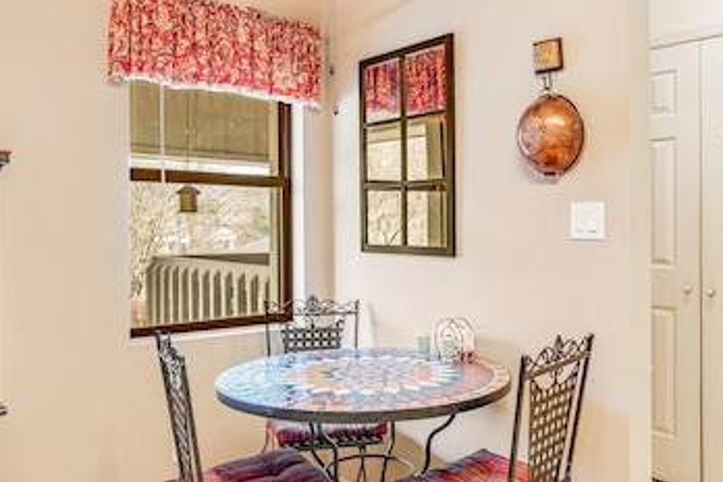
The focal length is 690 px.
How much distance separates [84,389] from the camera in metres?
2.83

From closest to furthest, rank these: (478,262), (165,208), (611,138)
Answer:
(611,138) < (478,262) < (165,208)

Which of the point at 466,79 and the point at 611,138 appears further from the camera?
the point at 466,79

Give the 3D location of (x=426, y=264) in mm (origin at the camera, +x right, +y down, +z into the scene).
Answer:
(286, 104, 2958)

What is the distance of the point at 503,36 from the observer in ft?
8.50

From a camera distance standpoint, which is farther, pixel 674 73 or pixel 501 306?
pixel 674 73

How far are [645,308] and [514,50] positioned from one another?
3.45 feet

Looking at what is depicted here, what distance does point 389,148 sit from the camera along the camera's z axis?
316cm

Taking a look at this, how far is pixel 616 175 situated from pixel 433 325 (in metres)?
1.06

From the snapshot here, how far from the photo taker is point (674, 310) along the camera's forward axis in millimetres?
3427

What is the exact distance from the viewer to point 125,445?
2930mm

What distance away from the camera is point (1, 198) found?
8.70 feet

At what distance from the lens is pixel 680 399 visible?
3392 mm

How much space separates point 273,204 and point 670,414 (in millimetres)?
2295

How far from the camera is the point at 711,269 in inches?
129

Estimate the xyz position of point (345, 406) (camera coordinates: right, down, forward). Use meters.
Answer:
(-0.04, 0.49, 2.02)

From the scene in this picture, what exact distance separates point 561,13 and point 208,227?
6.11 feet

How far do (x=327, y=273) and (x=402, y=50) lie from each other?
1.17 m

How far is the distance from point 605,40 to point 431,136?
868mm

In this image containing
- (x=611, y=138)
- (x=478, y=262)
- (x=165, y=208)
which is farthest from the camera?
(x=165, y=208)

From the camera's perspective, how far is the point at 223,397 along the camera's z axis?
219 cm

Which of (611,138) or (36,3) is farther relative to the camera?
(36,3)

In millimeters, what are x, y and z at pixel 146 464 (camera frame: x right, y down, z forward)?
(-917, 959, 2981)
